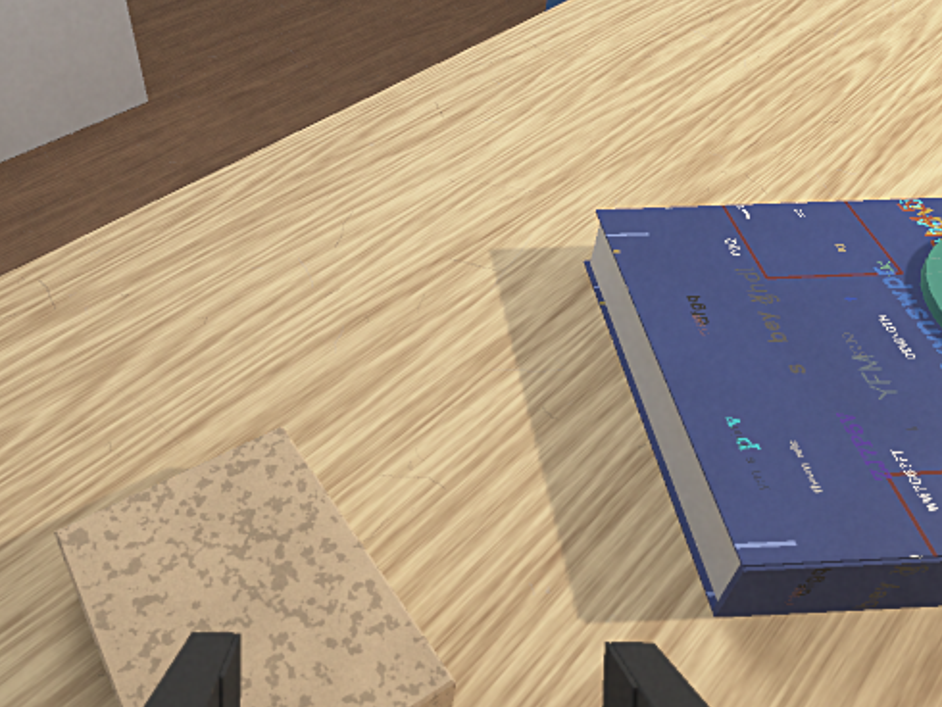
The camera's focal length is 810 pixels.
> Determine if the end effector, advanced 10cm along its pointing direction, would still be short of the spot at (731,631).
No.
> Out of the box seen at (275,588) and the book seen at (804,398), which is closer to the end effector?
The box.
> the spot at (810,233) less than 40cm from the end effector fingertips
Yes.
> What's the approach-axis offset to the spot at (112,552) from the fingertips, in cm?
4.1cm.
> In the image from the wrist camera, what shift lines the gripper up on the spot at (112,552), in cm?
Left: 7.4cm; up: 1.3cm.
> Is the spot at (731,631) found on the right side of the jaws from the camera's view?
Yes.
